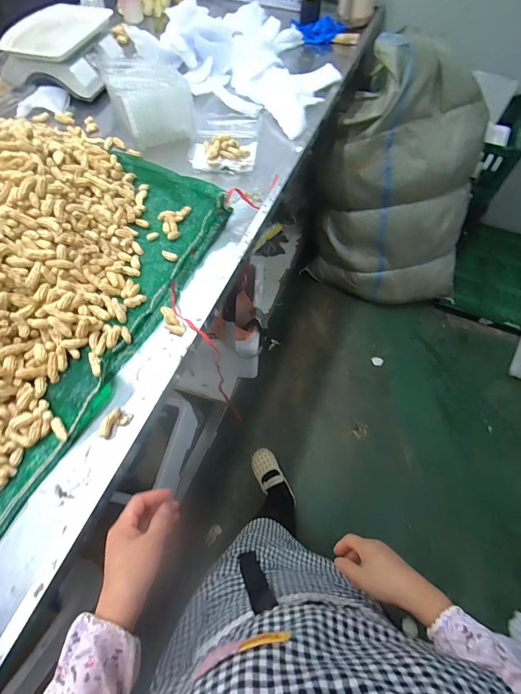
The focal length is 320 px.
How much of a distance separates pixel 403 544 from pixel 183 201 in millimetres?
1383

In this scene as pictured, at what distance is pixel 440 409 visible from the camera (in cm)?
139.7

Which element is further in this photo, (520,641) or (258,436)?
(258,436)

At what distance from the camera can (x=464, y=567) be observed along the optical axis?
1.173m

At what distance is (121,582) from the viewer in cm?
34.4

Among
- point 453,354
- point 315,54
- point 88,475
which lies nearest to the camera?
point 88,475

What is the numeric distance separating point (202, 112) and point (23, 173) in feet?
2.053

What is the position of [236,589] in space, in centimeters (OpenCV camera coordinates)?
(-3.7, 36.5, 48.6)

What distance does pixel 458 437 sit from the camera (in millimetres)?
1356

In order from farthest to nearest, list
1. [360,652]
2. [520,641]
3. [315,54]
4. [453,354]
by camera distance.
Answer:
[453,354] → [315,54] → [520,641] → [360,652]

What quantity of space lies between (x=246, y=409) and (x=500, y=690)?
3.878 feet

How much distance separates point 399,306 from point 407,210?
0.558m

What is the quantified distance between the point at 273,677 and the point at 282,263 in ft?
4.555

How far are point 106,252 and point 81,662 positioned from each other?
64.5 cm

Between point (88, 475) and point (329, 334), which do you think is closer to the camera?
point (88, 475)

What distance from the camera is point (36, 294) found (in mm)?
575

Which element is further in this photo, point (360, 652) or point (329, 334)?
point (329, 334)

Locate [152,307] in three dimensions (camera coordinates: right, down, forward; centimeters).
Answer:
(-21.1, -7.8, 63.1)

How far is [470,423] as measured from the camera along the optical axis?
4.566 feet

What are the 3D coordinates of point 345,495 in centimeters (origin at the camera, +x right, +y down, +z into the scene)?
(31.6, 55.3, 119.6)

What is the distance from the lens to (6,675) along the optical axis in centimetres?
38.4

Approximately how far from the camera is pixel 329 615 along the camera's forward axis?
28.9 cm

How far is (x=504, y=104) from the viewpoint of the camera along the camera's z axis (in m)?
1.318
